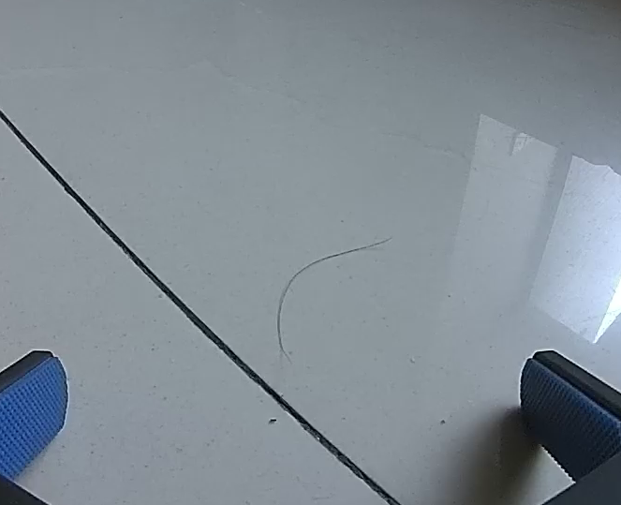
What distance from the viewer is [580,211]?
21.9cm

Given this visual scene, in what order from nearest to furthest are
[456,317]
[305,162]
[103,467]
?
[103,467] → [456,317] → [305,162]

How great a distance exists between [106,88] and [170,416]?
0.16 metres

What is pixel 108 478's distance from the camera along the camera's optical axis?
0.478 feet

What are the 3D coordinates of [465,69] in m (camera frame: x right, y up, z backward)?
(0.067, 0.077, -0.287)

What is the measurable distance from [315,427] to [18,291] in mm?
92

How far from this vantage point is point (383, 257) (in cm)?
20.1

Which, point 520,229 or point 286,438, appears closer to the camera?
point 286,438

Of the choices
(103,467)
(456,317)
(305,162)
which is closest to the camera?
(103,467)

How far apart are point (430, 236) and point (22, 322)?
12.0cm

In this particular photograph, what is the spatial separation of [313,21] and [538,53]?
107 mm

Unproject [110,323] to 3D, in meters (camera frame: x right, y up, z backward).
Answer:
(-0.052, -0.019, -0.180)

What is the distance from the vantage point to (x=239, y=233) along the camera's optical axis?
0.21 meters

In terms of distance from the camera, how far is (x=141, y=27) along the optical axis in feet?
1.02

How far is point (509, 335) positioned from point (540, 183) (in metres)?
0.07

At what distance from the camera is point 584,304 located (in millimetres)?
187

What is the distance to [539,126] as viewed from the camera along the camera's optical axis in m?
0.26

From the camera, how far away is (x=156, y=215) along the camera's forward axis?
213mm

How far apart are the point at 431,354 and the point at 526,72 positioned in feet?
0.55

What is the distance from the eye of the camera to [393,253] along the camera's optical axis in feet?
0.66

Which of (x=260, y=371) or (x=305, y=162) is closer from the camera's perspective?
(x=260, y=371)

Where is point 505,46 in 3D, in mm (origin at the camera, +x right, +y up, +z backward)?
(91, 94, -307)

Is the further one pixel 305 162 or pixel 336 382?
pixel 305 162
